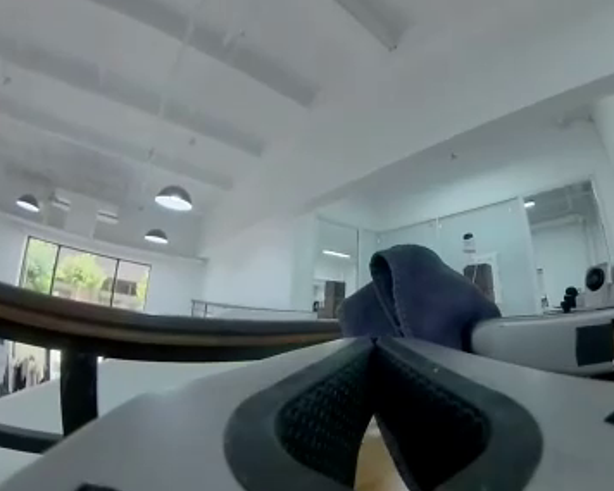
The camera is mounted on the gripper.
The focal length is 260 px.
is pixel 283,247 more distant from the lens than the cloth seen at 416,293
Yep
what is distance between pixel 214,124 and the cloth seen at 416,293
About 5.51 metres
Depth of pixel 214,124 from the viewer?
About 4.77 metres
